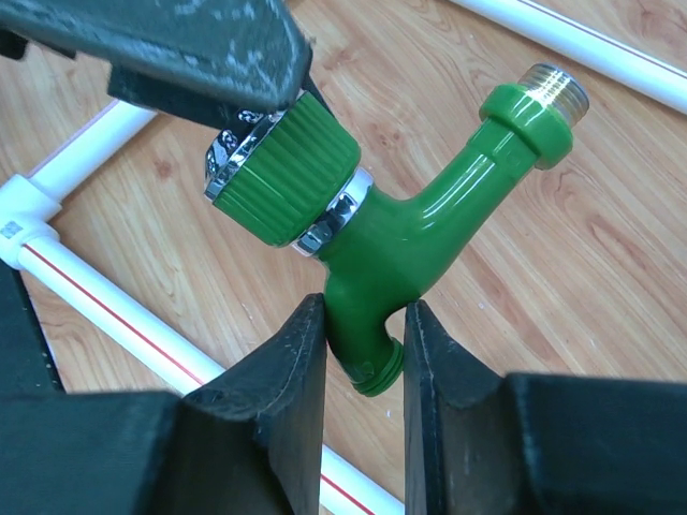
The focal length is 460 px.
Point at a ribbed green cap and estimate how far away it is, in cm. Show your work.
Location: (282, 188)
Endpoints: (249, 230), (336, 121)
Size in the image = √((336 - 249)² + (230 - 121)²) = 139 px
True size ≈ 3.5 cm
Depth = focal length × true size / size in the image = 460 × 3.5 / 139 = 11.6 cm
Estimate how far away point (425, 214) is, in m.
0.125
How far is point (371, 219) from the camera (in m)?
0.122
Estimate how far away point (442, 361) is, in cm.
9.0
